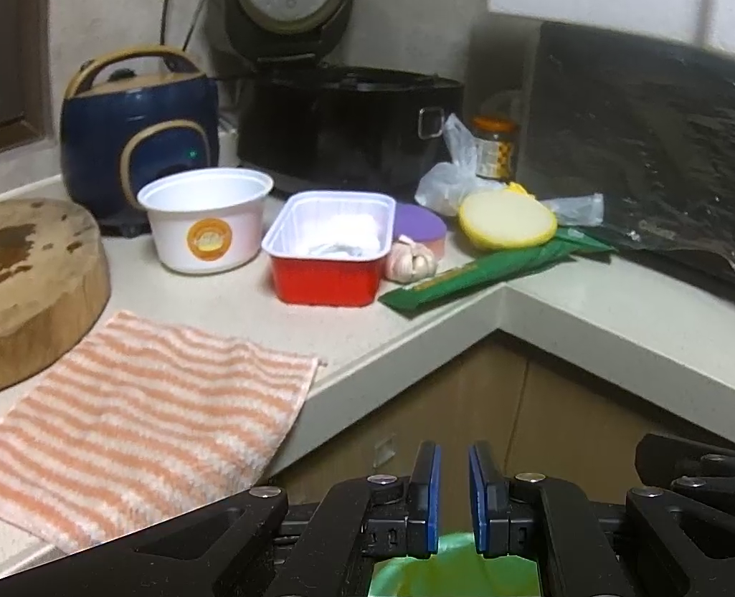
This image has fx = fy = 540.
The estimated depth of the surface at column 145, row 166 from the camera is 56.4 cm.
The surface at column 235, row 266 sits 54.4 cm from the camera.
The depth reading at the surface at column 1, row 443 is 30.0 cm.
